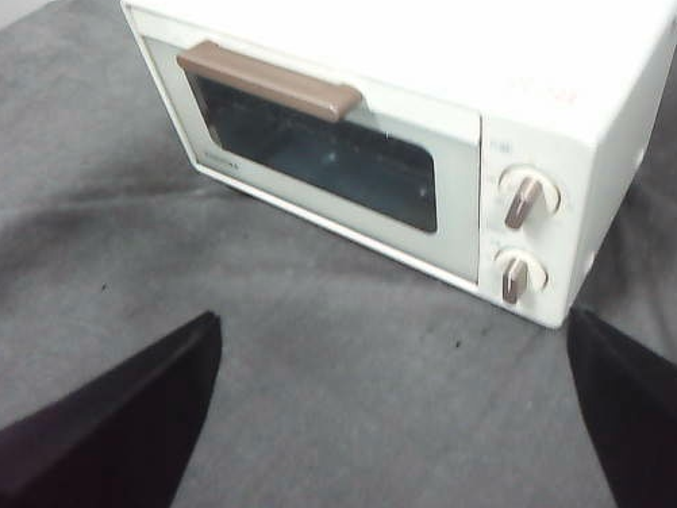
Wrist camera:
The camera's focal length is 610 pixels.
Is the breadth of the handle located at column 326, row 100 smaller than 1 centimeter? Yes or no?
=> no
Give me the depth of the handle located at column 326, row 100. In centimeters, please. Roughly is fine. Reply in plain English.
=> It's roughly 37 centimeters from the lens.
